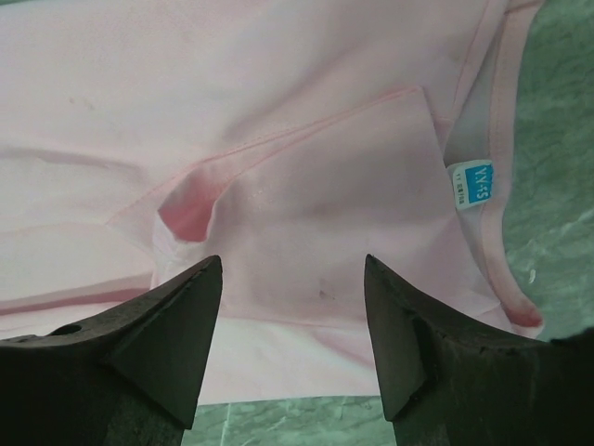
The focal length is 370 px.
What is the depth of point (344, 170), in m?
0.191
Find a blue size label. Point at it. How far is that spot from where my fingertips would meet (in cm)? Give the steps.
Where the fingertips would meet: pixel (291, 266), depth ≈ 14.9 cm
Blue size label: pixel (475, 183), depth ≈ 18.9 cm
Forward = object depth − fingertip depth = 18.9 − 14.9 = 4.0 cm
Right of the fingertips ≈ 9.5 cm
Down from the fingertips ≈ -3.8 cm
Total distance = √(forward² + right² + down²) = √(4.0² + 9.5² + (-3.8)²) = 11.0 cm
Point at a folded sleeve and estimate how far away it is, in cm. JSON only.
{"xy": [316, 214], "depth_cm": 19.8}
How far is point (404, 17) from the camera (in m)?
0.167
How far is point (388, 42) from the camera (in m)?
0.171
